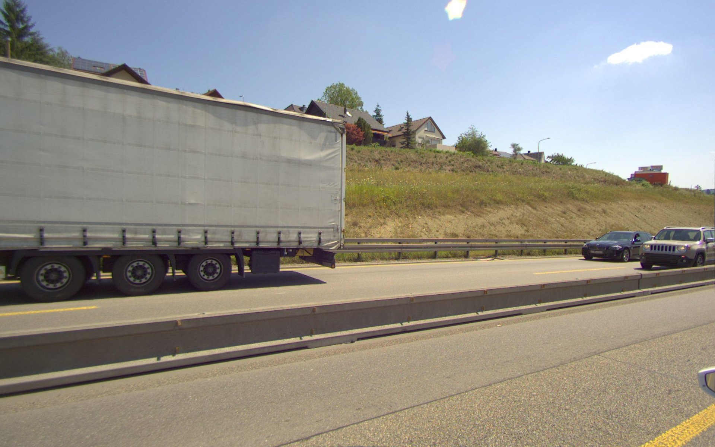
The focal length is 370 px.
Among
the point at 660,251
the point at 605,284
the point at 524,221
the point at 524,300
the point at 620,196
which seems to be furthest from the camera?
the point at 620,196

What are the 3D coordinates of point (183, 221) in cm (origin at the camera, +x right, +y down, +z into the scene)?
(-363, -10, 755)

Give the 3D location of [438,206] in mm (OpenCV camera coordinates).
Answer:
(5339, -1312, 24992)

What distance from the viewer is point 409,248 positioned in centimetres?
1560

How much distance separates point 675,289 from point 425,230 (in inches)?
528

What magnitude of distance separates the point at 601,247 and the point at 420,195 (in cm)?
1103

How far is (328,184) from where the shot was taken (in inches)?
361

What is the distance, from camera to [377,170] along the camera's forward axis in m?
39.3

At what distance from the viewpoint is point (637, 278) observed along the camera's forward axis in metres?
8.72

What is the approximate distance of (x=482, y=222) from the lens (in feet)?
82.9

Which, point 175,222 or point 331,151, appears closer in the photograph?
point 175,222

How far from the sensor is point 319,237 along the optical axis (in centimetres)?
915

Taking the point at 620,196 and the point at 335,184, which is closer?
the point at 335,184

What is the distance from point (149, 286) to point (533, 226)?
2695cm

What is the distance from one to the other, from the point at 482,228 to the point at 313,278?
1795cm

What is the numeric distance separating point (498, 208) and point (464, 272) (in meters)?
19.2

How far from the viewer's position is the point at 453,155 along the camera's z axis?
49665 mm

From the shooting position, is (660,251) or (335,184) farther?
(660,251)

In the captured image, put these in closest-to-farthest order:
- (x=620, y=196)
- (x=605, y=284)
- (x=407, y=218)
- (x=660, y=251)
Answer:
(x=605, y=284) < (x=660, y=251) < (x=407, y=218) < (x=620, y=196)

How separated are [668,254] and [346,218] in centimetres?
1291

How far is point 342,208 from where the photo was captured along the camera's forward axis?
937cm

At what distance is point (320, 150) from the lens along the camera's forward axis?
9.02 m

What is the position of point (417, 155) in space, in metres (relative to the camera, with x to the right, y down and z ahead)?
(7.28, -8.67, 46.67)
